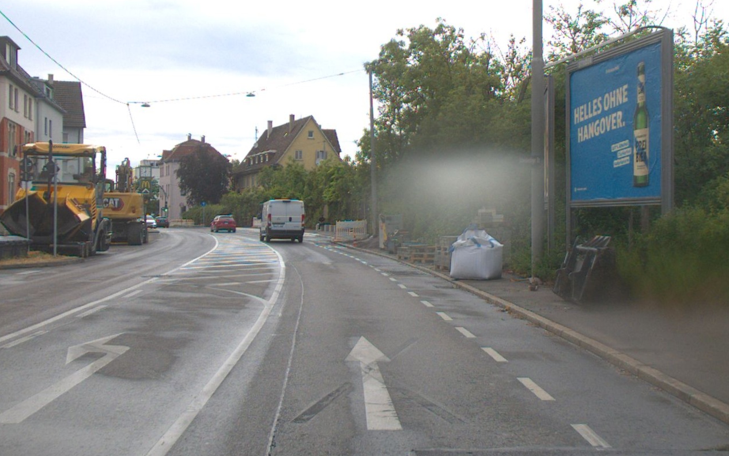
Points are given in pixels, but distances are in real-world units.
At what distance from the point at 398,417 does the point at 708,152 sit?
11.8m

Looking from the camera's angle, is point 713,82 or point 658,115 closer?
point 658,115

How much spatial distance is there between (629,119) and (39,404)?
12411mm

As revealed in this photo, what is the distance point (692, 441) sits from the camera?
6.35 m

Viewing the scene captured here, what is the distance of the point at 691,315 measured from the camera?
12437 millimetres

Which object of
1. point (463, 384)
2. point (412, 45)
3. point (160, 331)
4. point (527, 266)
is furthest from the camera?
point (412, 45)

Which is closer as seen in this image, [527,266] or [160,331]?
[160,331]

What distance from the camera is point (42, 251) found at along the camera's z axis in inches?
1185

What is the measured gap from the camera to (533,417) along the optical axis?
7155mm

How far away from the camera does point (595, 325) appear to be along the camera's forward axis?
12.1 m

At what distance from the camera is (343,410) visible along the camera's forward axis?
7305mm

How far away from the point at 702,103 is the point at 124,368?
1360 cm

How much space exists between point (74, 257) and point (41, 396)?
22.2 m

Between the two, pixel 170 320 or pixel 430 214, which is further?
pixel 430 214

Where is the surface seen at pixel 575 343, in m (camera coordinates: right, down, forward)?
(2.54, 1.32, 11.16)

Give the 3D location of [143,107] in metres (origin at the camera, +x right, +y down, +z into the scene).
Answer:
(-12.12, -6.28, 51.16)

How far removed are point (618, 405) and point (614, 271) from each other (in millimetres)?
6764

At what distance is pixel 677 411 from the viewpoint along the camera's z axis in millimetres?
7320

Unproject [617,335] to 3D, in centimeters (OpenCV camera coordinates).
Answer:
(303, 123, 1112)

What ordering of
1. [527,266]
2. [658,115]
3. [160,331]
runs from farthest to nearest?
1. [527,266]
2. [658,115]
3. [160,331]

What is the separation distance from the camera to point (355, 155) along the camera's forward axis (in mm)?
75729

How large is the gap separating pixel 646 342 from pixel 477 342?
77.2 inches

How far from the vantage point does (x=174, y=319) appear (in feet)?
43.3
